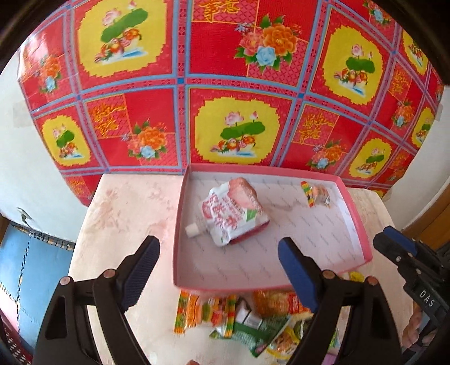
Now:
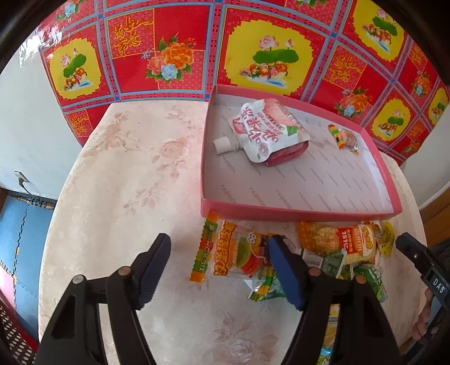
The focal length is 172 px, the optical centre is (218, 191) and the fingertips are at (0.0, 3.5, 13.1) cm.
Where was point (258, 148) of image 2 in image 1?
[222, 232]
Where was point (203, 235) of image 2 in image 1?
[179, 305]
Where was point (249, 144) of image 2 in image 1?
[215, 228]
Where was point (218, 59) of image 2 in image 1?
[189, 139]
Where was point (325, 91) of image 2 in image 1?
[295, 152]
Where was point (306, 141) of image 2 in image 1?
[265, 221]
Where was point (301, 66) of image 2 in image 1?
[268, 135]
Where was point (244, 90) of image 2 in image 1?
[215, 166]
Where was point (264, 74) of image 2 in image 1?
[233, 148]
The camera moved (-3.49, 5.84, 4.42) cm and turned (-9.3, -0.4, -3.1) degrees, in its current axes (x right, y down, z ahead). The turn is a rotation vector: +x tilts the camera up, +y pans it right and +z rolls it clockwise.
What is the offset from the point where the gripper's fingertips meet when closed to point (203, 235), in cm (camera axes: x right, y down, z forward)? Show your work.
Match in image 1: (179, 305)
Lens distortion: too large to triangulate
Estimated depth ≈ 11.7 cm
Right of the camera = (x - centre x) × depth / focal length = (203 - 218) × 11.7 / 172 = -1.0 cm
Down from the camera = (y - centre y) × depth / focal length = (235 - 191) × 11.7 / 172 = 3.0 cm
Offset = (right, down, depth) - fingertips = (-1.0, 3.0, 11.7) - (0.0, 3.5, 13.1) = (-1.0, -0.5, -1.4) cm
If I closed now, would that point be between the fingertips? yes
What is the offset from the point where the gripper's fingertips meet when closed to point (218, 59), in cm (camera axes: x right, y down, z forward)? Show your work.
Match in image 1: (189, 139)
Lens distortion: too large to triangulate
Estimated depth ≈ 17.2 cm
Right of the camera ≈ 0.1 cm
Down from the camera ≈ -16.9 cm
Offset = (right, down, depth) - fingertips = (0.1, -16.9, 17.2) - (0.0, 3.5, 13.1) = (0.1, -20.4, 4.1) cm
If I closed now, would that point be between the fingertips? no
